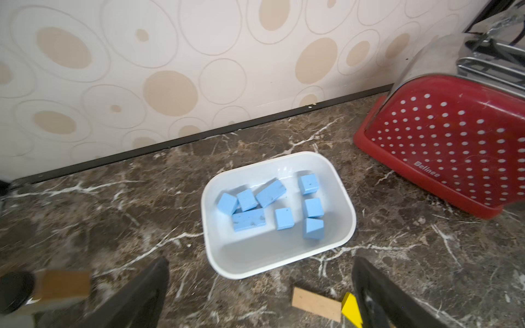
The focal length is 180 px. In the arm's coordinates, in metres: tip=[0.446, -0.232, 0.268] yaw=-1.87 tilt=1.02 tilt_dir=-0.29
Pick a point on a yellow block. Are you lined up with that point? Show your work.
Yellow block: pixel (350, 308)
Going straight down, the gripper lands at: (262, 278)
Error right in the image ~ 0.136 m
Error up in the image ~ -0.039 m
Image right, in the arm's axes = (cos(yaw), sin(yaw)) = (cos(-1.87), sin(-1.87)) = (-0.295, -0.956)
Image up, in the arm's axes = (-sin(yaw), cos(yaw)) = (0.956, -0.295)
Move = error right * image right + error up * image up = 0.136 * (-0.295, -0.956) + (-0.039) * (0.956, -0.295) = (-0.077, -0.119) m
New position = tip + move = (0.446, -0.232) + (-0.077, -0.119) = (0.369, -0.351) m
Length of the move = sqrt((-0.077)**2 + (-0.119)**2) = 0.142 m
Lined up (within 0.02 m)? 0.142 >= 0.02, so no
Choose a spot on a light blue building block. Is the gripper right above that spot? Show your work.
Light blue building block: pixel (283, 213)
Going straight down, the gripper lands at: (262, 278)
Error right in the image ~ 0.039 m
Error up in the image ~ 0.095 m
Image right, in the arm's axes = (cos(yaw), sin(yaw)) = (cos(-1.87), sin(-1.87)) = (-0.295, -0.956)
Image up, in the arm's axes = (-sin(yaw), cos(yaw)) = (0.956, -0.295)
Move = error right * image right + error up * image up = 0.039 * (-0.295, -0.956) + 0.095 * (0.956, -0.295) = (0.079, -0.065) m
New position = tip + move = (0.446, -0.232) + (0.079, -0.065) = (0.525, -0.297) m
Length of the move = sqrt(0.079**2 + (-0.065)**2) = 0.102 m
Lined up (within 0.02 m)? 0.102 >= 0.02, so no
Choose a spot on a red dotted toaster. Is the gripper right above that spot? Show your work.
Red dotted toaster: pixel (443, 130)
Going straight down, the gripper lands at: (262, 278)
Error right in the image ~ 0.290 m
Error up in the image ~ 0.187 m
Image right, in the arm's axes = (cos(yaw), sin(yaw)) = (cos(-1.87), sin(-1.87)) = (-0.295, -0.956)
Image up, in the arm's axes = (-sin(yaw), cos(yaw)) = (0.956, -0.295)
Move = error right * image right + error up * image up = 0.290 * (-0.295, -0.956) + 0.187 * (0.956, -0.295) = (0.093, -0.332) m
New position = tip + move = (0.446, -0.232) + (0.093, -0.332) = (0.539, -0.564) m
Length of the move = sqrt(0.093**2 + (-0.332)**2) = 0.345 m
Lined up (within 0.02 m)? 0.345 >= 0.02, so no
